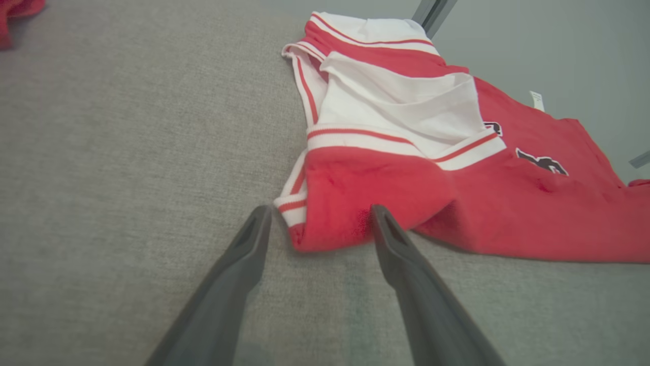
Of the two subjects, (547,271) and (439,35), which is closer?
(547,271)

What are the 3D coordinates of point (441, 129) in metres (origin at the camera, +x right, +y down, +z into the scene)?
(0.079, -0.045, 0.170)

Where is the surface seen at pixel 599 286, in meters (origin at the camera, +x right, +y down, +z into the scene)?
(0.211, 0.070, 0.179)

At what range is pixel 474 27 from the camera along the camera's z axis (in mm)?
533

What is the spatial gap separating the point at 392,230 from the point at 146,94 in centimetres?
14.4

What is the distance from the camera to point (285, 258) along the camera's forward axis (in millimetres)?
110

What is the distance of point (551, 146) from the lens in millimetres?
244

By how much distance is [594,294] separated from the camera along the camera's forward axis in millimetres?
173

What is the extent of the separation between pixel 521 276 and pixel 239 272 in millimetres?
173

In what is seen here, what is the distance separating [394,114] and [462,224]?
0.081 metres

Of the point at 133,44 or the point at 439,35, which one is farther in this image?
the point at 439,35

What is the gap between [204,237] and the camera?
10.4 centimetres

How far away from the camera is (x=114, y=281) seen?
3.38 inches

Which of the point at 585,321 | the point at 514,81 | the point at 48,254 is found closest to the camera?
the point at 48,254

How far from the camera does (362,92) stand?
6.58 inches

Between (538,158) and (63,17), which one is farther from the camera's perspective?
(538,158)

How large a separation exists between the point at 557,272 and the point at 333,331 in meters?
0.173

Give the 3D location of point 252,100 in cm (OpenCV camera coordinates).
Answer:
(-4.6, -5.9, 15.5)

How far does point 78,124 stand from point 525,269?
0.864 ft

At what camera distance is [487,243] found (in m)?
0.146

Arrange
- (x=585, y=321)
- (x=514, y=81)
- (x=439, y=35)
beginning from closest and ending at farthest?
(x=585, y=321) → (x=439, y=35) → (x=514, y=81)

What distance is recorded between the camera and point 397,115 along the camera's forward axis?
0.166 m

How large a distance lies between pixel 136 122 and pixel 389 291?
149 mm
